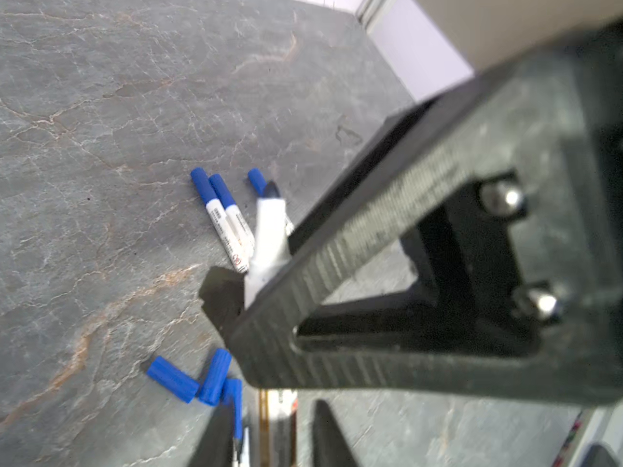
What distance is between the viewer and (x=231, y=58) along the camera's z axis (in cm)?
41.2

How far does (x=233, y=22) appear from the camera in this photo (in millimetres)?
452

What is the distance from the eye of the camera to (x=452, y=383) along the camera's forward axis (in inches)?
2.90

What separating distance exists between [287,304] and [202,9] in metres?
0.488

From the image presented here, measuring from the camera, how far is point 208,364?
8.93 inches

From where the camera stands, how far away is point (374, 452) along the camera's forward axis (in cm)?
26.6

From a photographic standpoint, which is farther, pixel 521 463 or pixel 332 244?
pixel 521 463

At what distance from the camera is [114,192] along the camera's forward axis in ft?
0.811

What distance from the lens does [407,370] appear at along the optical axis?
0.074m

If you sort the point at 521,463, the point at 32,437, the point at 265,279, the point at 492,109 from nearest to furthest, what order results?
the point at 492,109, the point at 265,279, the point at 32,437, the point at 521,463

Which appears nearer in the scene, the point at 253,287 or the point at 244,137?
the point at 253,287

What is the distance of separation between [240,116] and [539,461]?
0.458 metres

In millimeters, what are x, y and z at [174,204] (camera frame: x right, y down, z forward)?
(-121, -24, 271)

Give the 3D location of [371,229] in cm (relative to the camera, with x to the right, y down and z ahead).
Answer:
(1.1, -0.1, 6.8)

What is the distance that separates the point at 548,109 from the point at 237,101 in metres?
0.364

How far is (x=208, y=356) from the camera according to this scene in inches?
9.04

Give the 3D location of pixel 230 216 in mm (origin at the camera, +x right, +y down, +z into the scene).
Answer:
(-73, -14, 282)

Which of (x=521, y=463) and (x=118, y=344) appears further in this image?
(x=521, y=463)

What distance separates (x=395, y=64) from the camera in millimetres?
713

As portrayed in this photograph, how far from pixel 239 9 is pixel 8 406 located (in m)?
0.516

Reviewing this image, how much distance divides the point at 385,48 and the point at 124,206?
2.194 ft

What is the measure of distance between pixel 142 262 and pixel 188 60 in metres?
0.249

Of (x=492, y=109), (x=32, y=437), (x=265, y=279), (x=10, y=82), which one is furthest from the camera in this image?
(x=10, y=82)
